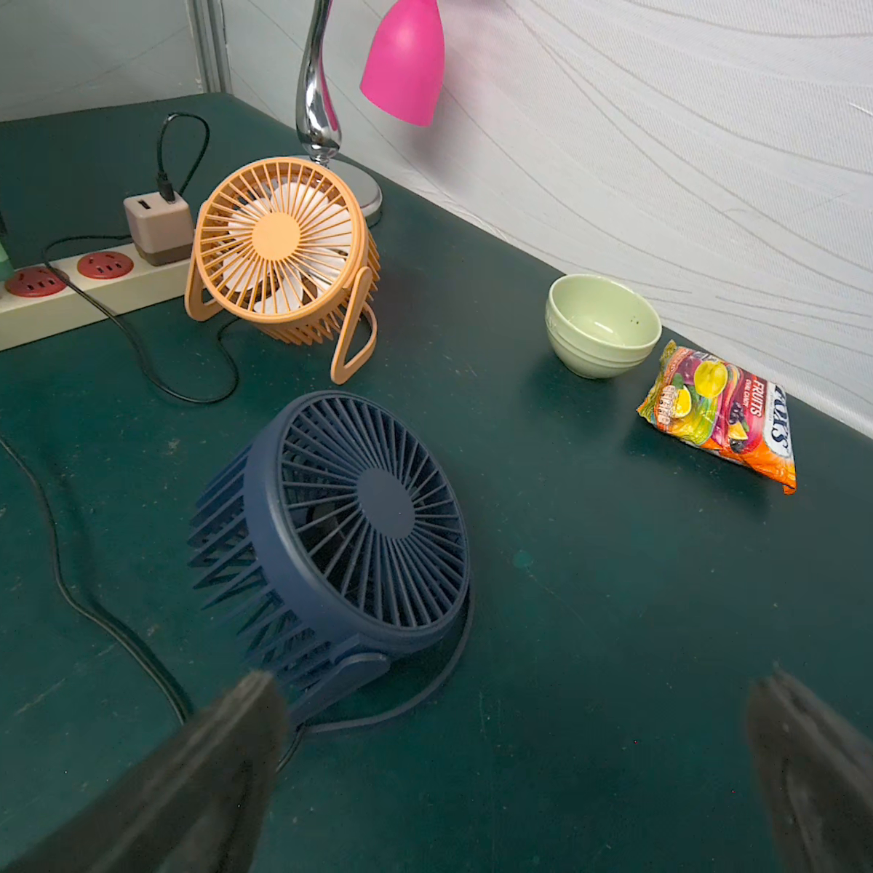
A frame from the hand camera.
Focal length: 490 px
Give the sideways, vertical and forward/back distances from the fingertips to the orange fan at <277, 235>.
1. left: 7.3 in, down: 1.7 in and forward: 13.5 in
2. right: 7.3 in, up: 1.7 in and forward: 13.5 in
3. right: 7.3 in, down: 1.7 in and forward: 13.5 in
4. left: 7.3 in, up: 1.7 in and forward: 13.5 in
4

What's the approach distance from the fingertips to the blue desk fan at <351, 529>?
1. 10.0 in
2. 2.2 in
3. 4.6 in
3

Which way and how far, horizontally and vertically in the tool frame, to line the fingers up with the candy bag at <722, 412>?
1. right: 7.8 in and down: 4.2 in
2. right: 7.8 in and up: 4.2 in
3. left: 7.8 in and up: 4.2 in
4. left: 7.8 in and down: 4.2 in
1

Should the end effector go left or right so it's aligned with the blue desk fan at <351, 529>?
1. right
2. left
2

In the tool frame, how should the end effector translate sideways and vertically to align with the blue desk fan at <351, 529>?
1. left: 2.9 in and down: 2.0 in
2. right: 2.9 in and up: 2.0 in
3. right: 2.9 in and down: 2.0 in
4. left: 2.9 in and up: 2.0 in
1

